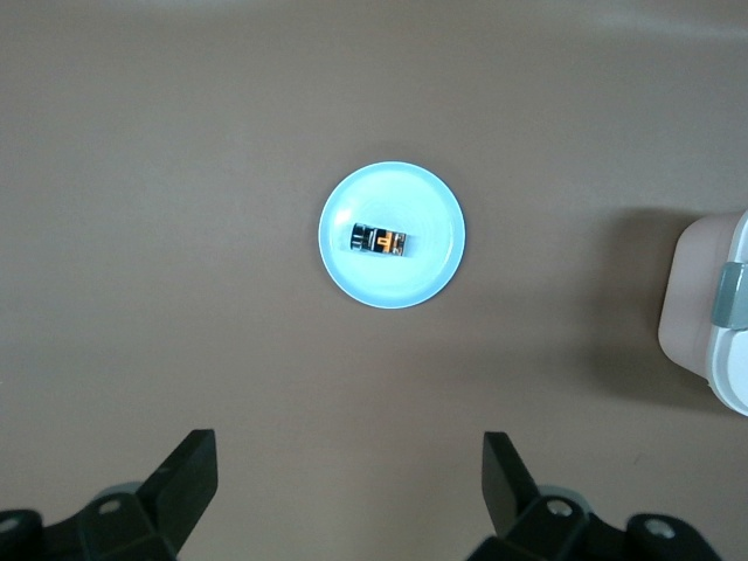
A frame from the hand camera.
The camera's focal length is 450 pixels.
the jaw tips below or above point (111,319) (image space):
below
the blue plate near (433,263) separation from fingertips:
443 millimetres
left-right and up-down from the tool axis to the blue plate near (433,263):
81 millimetres right, then 53 millimetres up
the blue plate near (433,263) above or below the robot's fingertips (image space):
above
